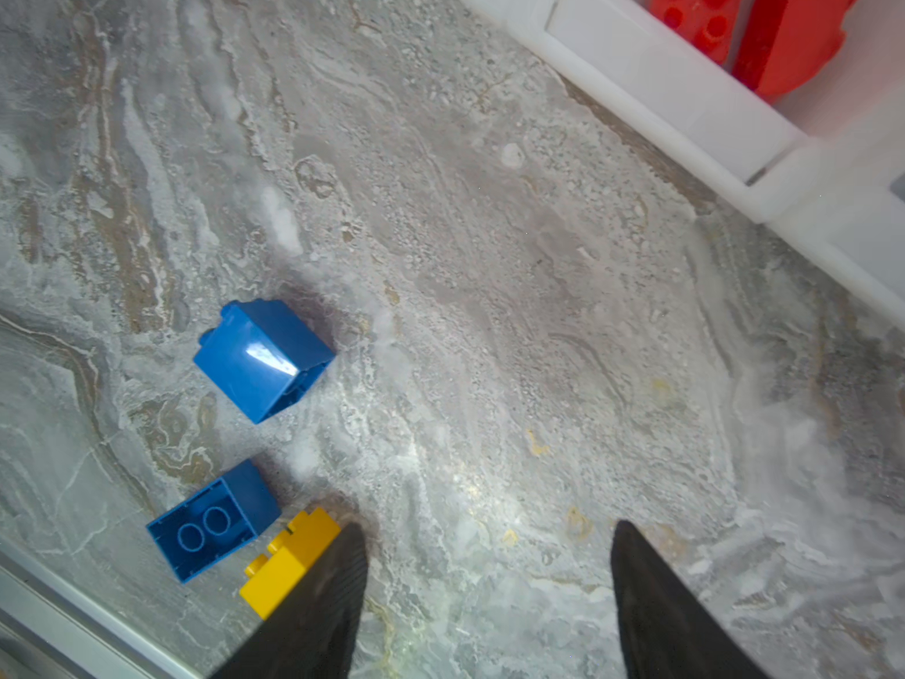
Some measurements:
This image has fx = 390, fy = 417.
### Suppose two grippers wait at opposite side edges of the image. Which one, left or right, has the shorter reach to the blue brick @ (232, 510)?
left

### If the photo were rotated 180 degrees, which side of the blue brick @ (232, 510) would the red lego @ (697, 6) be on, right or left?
left

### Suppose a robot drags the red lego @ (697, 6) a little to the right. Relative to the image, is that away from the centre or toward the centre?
away from the centre

